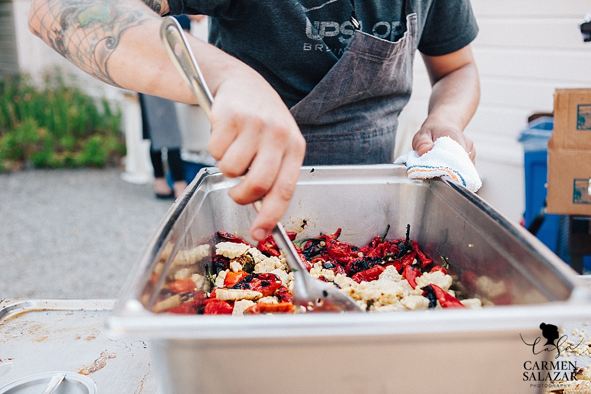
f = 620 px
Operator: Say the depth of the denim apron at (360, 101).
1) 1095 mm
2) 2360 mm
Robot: 1)
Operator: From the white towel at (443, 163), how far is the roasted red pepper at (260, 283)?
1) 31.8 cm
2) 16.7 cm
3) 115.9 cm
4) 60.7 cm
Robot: 1)
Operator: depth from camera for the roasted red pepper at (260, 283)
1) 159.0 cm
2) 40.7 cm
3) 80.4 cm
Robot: 3)
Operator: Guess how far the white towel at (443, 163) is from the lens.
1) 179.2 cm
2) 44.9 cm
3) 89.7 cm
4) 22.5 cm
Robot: 3)
